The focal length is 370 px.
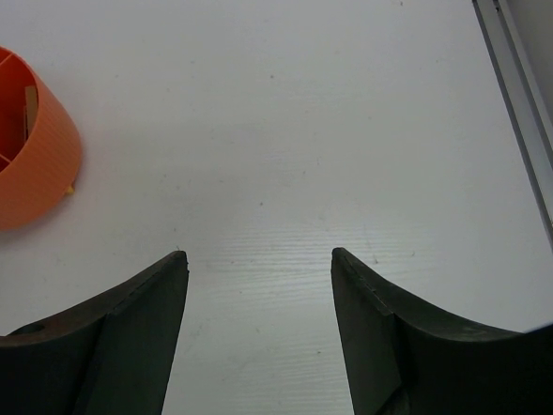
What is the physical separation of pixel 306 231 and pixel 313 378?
131 millimetres

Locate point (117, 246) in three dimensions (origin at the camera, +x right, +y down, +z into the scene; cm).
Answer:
(-15.0, 3.7, 34.6)

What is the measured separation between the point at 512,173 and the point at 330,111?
20.3cm

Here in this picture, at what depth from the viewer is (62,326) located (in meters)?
0.076

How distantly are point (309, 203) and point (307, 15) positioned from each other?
249 mm

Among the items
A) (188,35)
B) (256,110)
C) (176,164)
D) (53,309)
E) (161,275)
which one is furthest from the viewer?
(188,35)

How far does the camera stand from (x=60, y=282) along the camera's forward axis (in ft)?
1.092

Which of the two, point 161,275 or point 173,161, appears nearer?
point 161,275

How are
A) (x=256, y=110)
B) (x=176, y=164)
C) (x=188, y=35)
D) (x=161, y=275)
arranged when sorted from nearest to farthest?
(x=161, y=275) → (x=176, y=164) → (x=256, y=110) → (x=188, y=35)

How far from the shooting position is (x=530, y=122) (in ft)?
1.397

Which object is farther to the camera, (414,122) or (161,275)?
(414,122)

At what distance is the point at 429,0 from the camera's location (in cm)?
47.7

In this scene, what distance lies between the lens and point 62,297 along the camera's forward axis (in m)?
0.328

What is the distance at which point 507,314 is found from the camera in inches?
13.50

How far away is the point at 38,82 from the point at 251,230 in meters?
0.215

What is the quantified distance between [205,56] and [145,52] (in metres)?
0.070

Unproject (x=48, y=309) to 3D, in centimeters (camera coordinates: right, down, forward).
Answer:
(-20.3, 9.1, 32.4)

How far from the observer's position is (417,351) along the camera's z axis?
6.2 centimetres

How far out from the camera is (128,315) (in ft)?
0.288

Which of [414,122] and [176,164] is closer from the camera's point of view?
[176,164]

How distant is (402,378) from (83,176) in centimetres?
37.7

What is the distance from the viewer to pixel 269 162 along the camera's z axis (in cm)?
38.4

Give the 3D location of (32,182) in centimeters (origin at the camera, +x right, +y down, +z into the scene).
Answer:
(-19.5, -2.0, 29.2)
